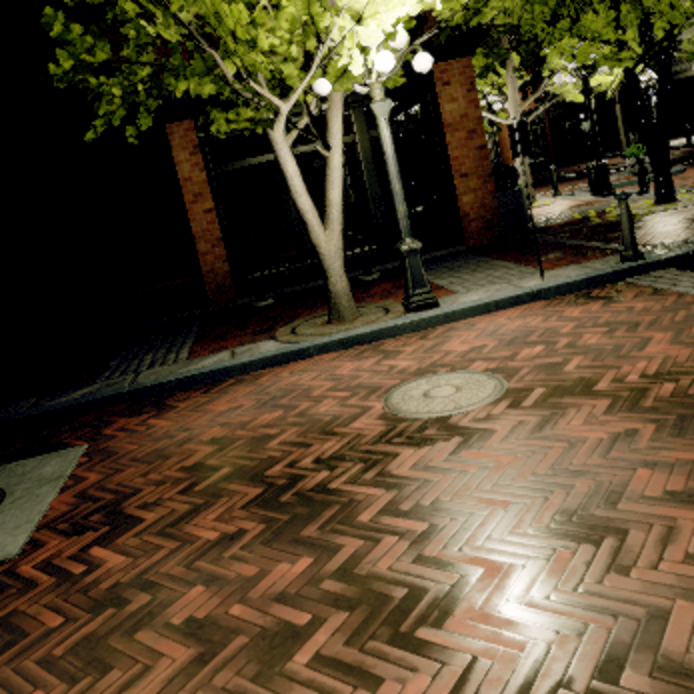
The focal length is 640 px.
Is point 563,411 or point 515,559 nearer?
point 515,559

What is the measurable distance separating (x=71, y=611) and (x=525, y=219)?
11437 millimetres

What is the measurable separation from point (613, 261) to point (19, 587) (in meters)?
7.61

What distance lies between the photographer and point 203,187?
37.1ft

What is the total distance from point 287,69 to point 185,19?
1.32m

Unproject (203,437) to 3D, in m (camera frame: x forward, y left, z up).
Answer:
(5.76, 1.31, -0.78)

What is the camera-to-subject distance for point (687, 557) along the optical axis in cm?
305

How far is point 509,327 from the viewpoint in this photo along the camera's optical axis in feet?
23.4

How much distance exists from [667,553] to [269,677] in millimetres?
1833

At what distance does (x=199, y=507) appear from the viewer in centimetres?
444

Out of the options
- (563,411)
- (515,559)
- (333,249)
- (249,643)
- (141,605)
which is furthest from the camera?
(333,249)

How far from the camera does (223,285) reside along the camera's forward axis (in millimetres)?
11774

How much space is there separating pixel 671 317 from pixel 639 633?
14.2 ft

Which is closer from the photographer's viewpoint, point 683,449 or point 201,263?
point 683,449

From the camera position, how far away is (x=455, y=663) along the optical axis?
2697 millimetres

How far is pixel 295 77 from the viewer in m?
7.27

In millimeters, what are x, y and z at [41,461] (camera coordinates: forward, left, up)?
(6012, 2933, -1068)

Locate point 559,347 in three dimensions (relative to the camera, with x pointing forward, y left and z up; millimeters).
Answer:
(6136, -1935, 34)

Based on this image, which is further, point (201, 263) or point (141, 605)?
point (201, 263)

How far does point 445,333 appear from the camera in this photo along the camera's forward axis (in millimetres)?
7446

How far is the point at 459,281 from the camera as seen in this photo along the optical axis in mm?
9486

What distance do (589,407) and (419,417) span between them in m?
1.22

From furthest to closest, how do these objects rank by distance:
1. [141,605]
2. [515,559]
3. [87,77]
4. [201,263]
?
[201,263] → [87,77] → [141,605] → [515,559]
